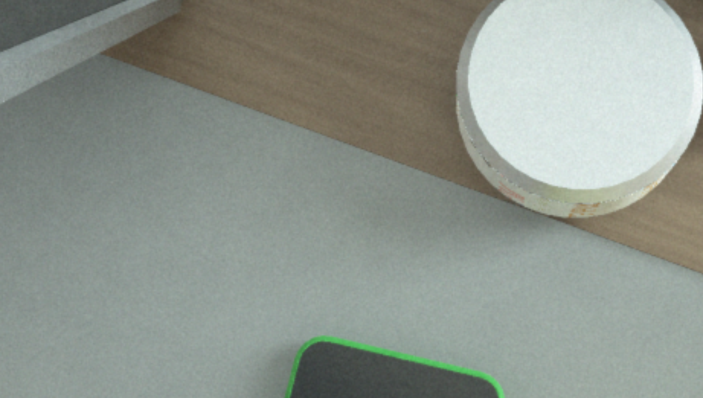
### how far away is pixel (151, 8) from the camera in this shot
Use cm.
approx. 40.9 centimetres

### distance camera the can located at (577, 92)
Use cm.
approx. 39.8 centimetres

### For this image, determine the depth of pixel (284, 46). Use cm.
approx. 44.8 centimetres

